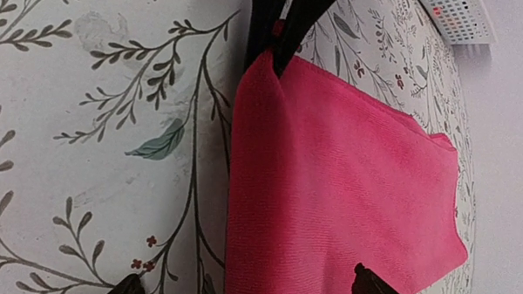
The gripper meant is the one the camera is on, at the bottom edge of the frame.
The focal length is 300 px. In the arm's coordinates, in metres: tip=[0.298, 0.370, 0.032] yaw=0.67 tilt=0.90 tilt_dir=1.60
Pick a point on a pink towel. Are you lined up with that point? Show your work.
Pink towel: at (342, 185)
Where the gripper would land, going straight down: (215, 278)
Gap right in the picture ≈ 0.074 m
Gap up in the picture ≈ 0.039 m
Picture right, in the arm's axes = (cos(yaw), sin(yaw)) = (cos(0.67), sin(0.67)) = (0.784, 0.621)
Picture up, in the arm's axes = (-sin(yaw), cos(yaw)) = (-0.621, 0.784)
Move = gap right × picture right + gap up × picture up = 0.074 × (0.784, 0.621) + 0.039 × (-0.621, 0.784) = (0.034, 0.077) m
Target = tip + move = (0.298, 0.370) + (0.034, 0.077) = (0.332, 0.447) m
Distance to move = √(0.034² + 0.077²) = 0.084 m
Lined up (within 0.02 m)? 0.084 ≥ 0.02, so no
